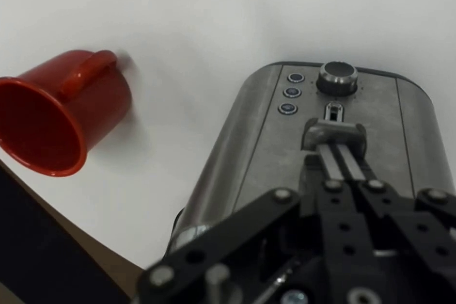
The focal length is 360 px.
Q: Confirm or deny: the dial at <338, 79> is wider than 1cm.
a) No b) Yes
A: b
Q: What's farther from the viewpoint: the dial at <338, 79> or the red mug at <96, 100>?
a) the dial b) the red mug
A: b
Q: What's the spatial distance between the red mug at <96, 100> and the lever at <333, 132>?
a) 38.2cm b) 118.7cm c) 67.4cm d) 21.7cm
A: d
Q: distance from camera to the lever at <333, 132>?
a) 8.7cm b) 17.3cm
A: b
